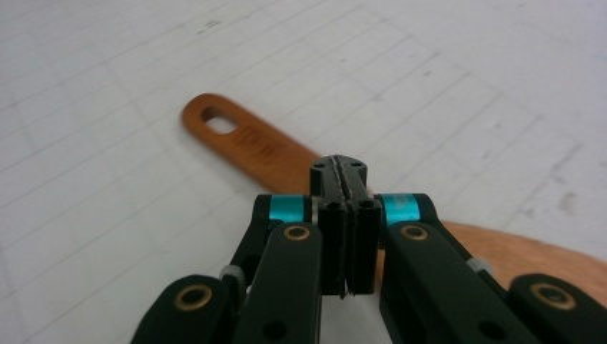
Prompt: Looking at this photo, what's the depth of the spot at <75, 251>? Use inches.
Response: 4.7 inches

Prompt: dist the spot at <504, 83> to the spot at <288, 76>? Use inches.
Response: 4.3 inches

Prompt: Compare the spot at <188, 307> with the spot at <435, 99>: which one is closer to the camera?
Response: the spot at <188, 307>

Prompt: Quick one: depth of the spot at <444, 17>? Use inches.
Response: 7.2 inches

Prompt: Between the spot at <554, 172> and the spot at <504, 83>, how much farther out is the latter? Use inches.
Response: 1.0 inches

